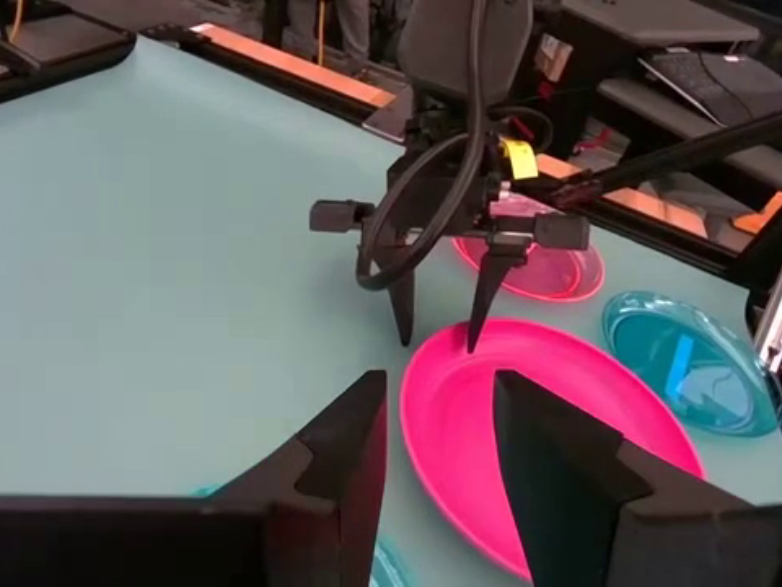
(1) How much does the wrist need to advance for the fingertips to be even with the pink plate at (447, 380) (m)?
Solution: about 0.213 metres
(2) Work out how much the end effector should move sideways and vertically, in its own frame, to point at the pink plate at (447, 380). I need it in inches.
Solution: right: 1.1 inches, down: 4.5 inches
